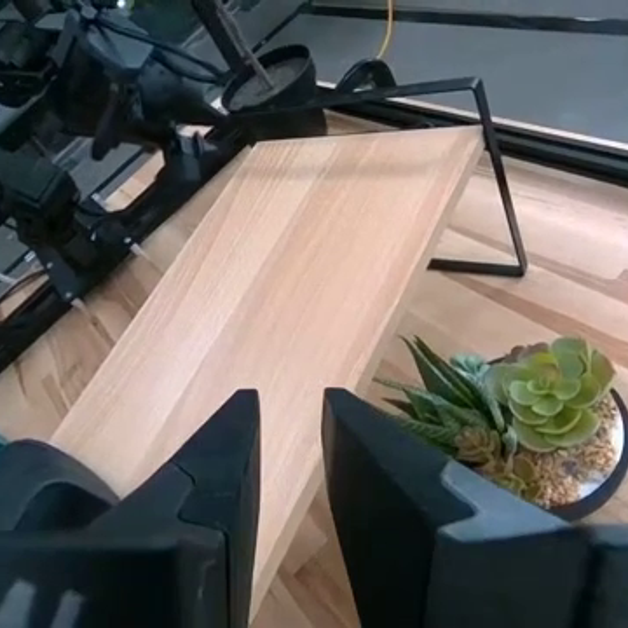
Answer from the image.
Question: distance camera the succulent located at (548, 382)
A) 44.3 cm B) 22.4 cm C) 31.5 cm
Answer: C) 31.5 cm

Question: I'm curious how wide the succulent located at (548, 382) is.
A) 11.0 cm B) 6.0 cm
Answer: B) 6.0 cm

